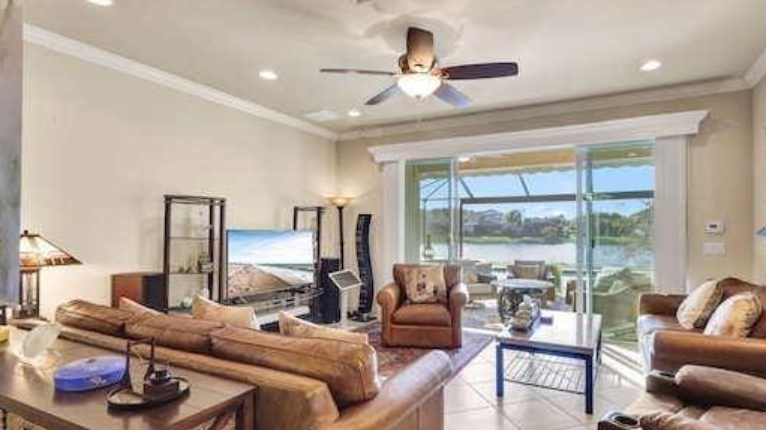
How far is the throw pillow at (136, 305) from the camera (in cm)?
223.6
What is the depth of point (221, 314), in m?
2.259
